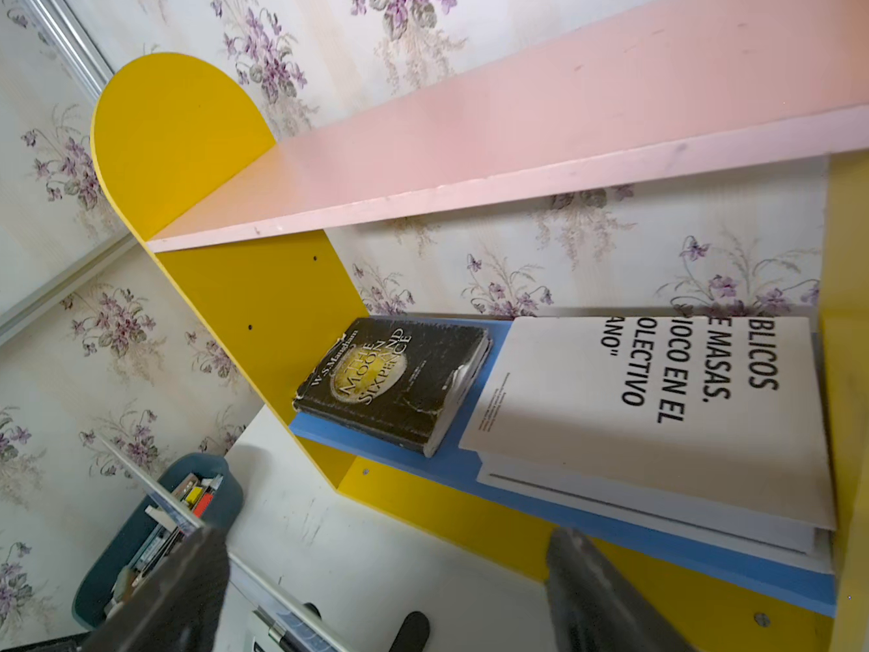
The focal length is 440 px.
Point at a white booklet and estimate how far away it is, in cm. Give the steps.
Position in the image: (661, 418)
Edge pixels: (647, 525), (648, 317)
Size in pixels = √((648 − 647)² + (525 − 317)²) = 208 px
Physical size ≈ 15.5 cm
Distance = focal length × physical size ÷ size in pixels = 440 × 15.5 ÷ 208 = 32.8 cm
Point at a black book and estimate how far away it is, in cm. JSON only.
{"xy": [388, 385], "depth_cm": 49.9}
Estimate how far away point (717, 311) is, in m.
0.44
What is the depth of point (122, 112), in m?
0.42
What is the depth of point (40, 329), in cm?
66.2
